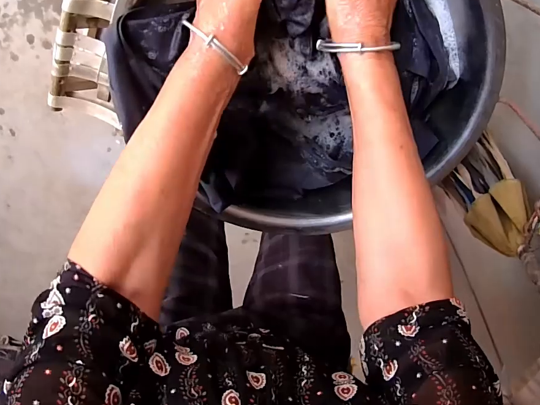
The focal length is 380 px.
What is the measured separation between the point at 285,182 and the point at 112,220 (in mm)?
224

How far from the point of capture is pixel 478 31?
0.288 m

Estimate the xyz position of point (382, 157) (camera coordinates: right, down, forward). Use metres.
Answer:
(0.084, -0.032, 0.273)

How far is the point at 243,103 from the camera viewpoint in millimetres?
353

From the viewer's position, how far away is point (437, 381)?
210mm

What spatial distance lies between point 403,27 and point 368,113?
115 mm

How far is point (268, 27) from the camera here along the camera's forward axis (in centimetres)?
29.0

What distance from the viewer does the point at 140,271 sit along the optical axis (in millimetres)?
256

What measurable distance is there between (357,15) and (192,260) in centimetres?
47.4

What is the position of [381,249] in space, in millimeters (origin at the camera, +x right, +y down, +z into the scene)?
(87, 38, 290)

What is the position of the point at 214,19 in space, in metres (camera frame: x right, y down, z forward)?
(-0.039, -0.125, 0.237)

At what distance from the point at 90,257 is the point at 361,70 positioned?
0.235 metres

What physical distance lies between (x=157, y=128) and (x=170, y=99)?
0.022 meters

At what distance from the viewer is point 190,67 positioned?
24.5 cm

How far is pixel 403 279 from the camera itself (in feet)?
0.915

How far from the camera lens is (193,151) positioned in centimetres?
26.3

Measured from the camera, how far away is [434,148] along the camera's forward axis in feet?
1.259
